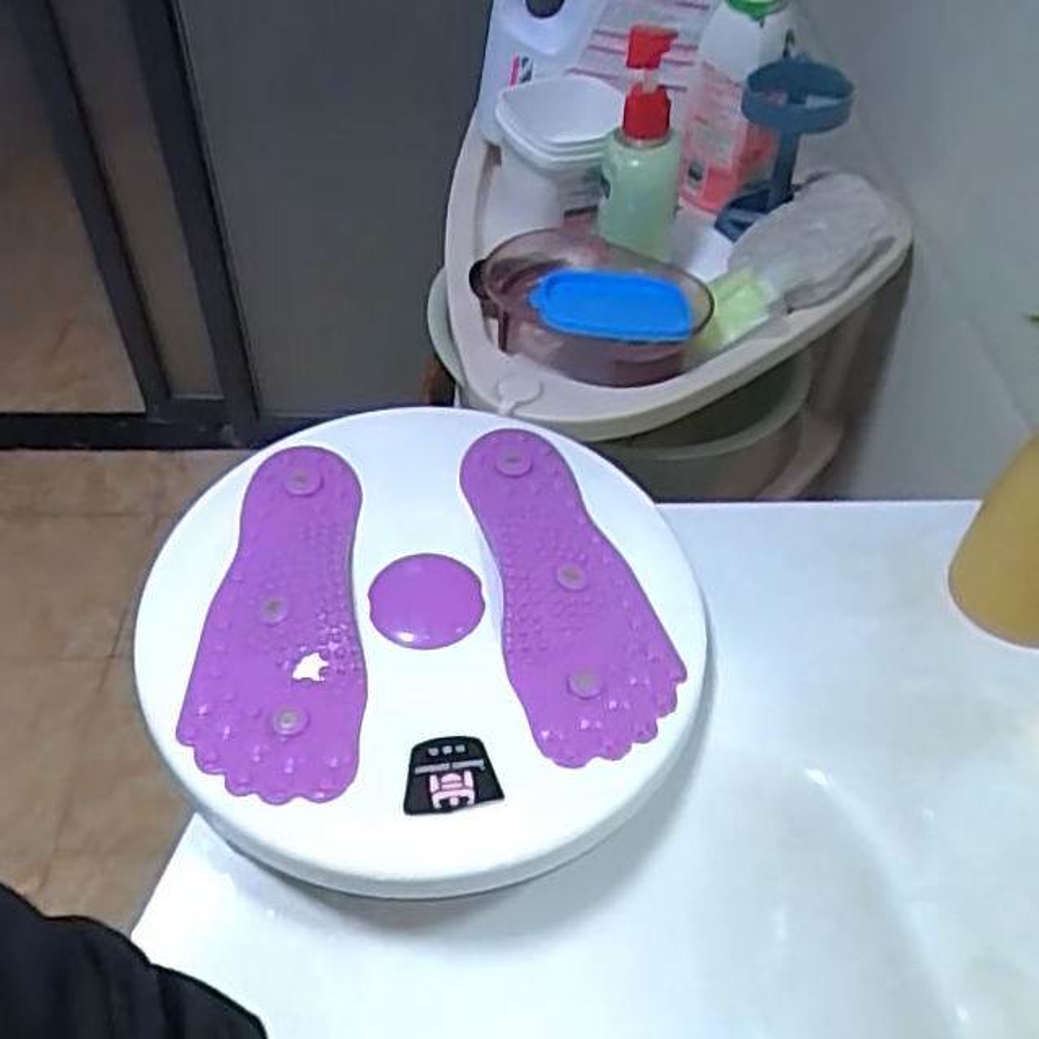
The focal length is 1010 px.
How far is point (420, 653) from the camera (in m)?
0.46
